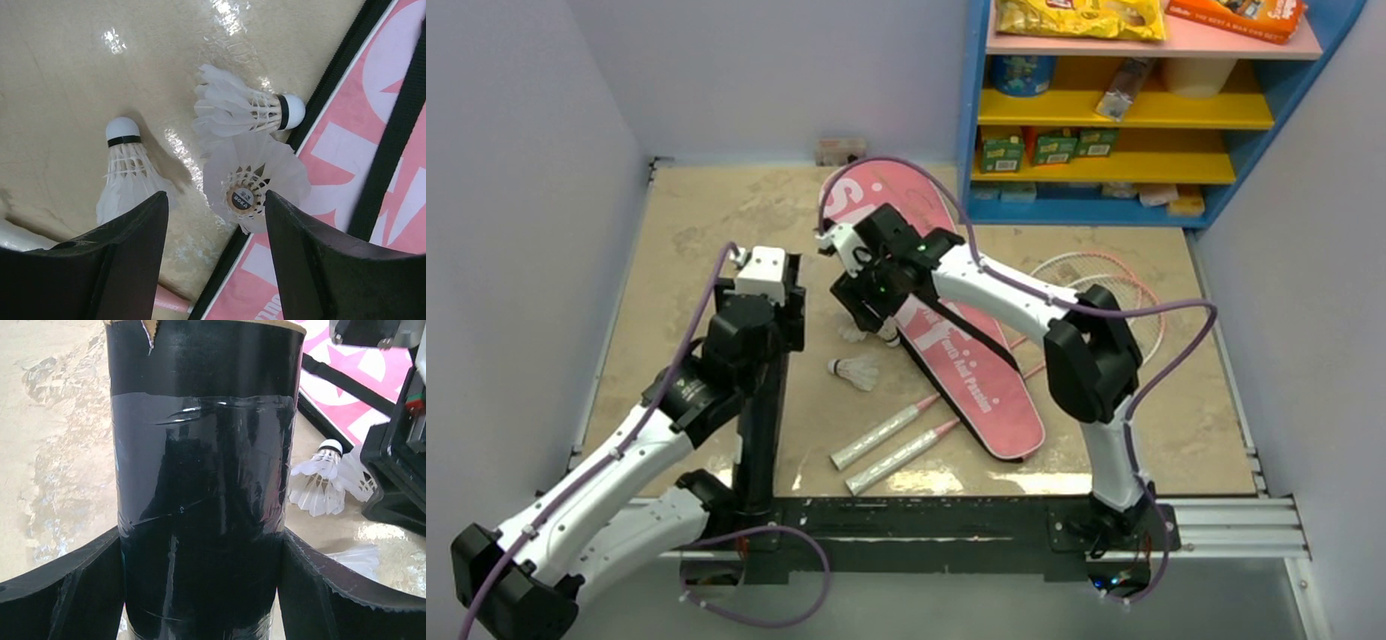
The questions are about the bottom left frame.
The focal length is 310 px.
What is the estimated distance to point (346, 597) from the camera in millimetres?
67

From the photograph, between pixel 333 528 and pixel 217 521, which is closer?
pixel 217 521

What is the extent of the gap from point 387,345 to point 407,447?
4.7cm

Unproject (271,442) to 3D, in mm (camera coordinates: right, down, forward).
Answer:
(18, -11, 94)

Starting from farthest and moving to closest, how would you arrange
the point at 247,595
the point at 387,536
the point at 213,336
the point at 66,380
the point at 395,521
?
the point at 66,380 → the point at 387,536 → the point at 395,521 → the point at 247,595 → the point at 213,336

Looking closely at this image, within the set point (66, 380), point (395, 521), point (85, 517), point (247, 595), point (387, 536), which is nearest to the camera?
point (247, 595)

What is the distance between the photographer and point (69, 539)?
1.166ft

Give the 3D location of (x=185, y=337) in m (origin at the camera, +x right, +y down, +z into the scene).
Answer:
(-0.007, -0.036, 0.078)

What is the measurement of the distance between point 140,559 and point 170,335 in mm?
70

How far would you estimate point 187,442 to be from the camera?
0.086 m

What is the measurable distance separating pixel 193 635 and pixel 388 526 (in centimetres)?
28.9

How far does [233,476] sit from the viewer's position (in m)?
0.090

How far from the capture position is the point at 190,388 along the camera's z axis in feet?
0.266

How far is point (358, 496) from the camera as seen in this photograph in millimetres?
295

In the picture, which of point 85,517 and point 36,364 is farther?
point 36,364

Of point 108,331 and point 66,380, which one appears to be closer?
point 108,331

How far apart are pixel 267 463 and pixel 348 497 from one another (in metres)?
0.277

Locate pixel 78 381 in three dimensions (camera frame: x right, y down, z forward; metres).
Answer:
(-0.187, -0.137, 0.429)

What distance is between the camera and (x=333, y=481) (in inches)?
11.16

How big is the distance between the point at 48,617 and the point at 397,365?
417mm

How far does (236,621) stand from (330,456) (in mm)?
250

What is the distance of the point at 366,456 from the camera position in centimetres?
14.7

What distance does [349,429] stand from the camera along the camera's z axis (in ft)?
1.111
